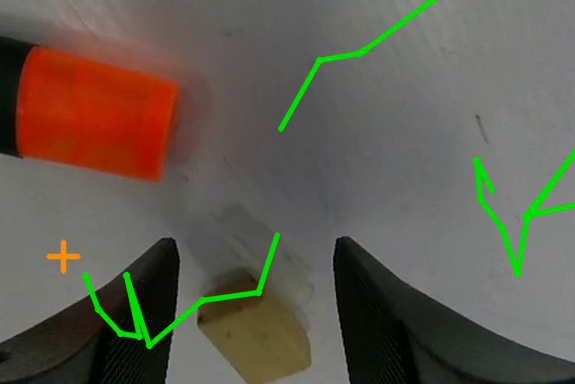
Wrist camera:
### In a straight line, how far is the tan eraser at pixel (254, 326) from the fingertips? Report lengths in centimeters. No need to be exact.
3 cm.

